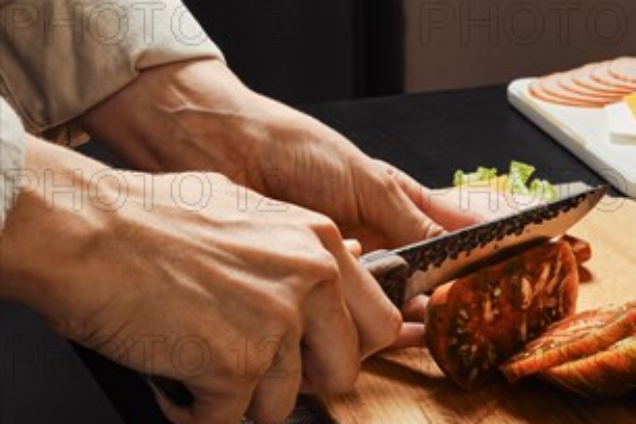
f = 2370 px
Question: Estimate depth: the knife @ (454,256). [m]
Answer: 1.146 m

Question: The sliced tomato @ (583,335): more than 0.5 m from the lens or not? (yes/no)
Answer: Yes

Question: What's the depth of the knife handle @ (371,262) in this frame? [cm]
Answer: 111.8 cm

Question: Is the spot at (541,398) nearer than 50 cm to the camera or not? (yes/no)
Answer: No

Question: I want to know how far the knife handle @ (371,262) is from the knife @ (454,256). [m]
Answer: 0.049 m

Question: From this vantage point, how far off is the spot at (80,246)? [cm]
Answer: 101.3 cm

